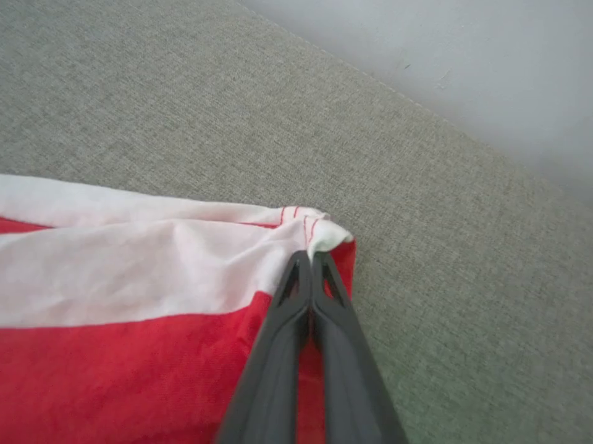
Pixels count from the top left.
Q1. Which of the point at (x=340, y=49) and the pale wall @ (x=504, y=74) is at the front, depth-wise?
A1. pale wall @ (x=504, y=74)

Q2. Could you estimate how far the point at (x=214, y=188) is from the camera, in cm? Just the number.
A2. 13.5

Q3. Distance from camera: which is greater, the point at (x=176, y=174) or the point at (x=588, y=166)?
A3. point at (x=588, y=166)

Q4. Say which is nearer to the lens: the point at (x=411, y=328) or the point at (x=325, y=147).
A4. point at (x=411, y=328)

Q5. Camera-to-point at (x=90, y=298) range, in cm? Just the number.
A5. 11.5

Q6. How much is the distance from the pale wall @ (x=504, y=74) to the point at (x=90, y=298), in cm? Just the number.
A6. 29.3

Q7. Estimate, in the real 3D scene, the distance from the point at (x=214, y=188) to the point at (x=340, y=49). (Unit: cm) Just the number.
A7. 23.6

